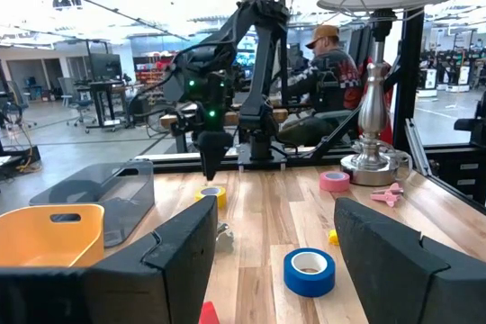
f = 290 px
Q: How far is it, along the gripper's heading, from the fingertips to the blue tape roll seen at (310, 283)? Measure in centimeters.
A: 18.8
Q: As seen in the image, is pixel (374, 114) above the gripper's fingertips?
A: yes
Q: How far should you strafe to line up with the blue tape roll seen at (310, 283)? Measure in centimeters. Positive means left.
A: -6.1
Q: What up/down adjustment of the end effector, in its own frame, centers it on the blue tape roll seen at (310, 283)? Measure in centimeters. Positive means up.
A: -20.1
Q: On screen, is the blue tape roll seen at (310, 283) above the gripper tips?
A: no
